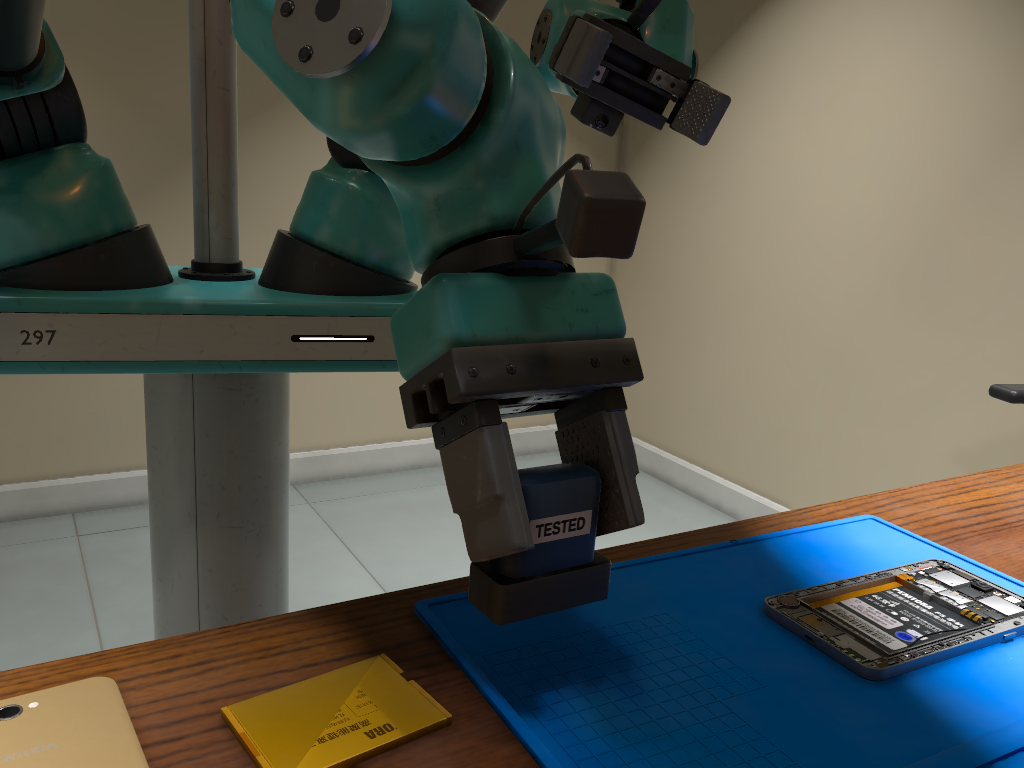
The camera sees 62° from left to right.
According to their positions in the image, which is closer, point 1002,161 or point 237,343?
point 237,343

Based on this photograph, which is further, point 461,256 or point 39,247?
point 39,247

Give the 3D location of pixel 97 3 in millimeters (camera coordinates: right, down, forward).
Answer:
(-1008, -926, 2086)

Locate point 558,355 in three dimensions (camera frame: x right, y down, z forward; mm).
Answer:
(20, -12, 362)

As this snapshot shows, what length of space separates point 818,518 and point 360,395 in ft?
7.199

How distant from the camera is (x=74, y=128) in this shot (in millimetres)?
904

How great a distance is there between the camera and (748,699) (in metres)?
0.381

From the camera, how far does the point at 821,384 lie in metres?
2.297

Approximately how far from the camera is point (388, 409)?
9.012ft

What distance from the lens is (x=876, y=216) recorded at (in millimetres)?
2119

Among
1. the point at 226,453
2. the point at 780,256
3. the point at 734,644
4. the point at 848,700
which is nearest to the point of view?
the point at 848,700

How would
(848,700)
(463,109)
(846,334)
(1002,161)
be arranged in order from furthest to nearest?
(846,334) → (1002,161) → (848,700) → (463,109)

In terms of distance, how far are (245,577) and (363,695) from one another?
74.0 cm

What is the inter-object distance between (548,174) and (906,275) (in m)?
1.927

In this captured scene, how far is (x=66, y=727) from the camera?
1.085ft

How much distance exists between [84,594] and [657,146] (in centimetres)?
209.2

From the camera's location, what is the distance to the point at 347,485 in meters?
2.656

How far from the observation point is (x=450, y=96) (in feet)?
1.087

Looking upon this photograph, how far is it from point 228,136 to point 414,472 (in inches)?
74.67

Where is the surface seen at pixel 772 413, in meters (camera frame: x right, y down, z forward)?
(0.745, 0.084, 2.452)

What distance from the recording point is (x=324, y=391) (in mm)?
2622

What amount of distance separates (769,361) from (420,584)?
1167 mm

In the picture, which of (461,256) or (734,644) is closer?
(461,256)
